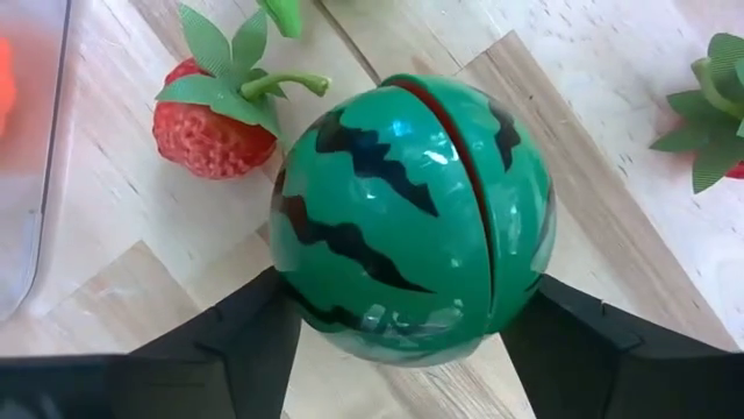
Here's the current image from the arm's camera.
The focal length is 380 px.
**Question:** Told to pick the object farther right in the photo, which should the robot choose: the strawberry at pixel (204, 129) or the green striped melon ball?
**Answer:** the green striped melon ball

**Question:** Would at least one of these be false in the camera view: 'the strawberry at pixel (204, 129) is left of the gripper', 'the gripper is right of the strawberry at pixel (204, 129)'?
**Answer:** no

